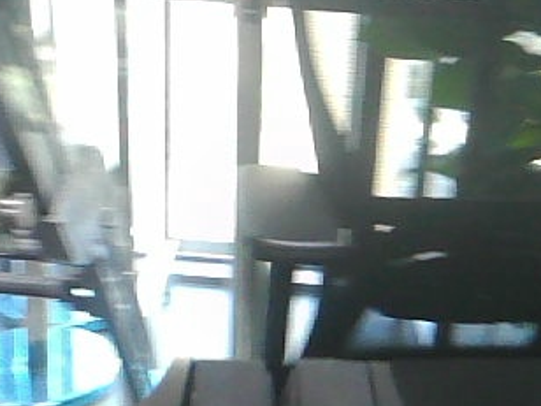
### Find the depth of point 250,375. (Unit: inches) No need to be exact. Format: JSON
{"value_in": 4}

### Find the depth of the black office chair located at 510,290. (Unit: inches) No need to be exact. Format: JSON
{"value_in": 40}

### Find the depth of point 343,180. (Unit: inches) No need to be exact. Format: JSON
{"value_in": 37}

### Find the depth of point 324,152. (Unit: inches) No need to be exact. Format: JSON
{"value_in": 37}

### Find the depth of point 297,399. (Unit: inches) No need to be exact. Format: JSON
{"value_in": 4}

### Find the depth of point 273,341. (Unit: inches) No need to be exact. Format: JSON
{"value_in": 33}

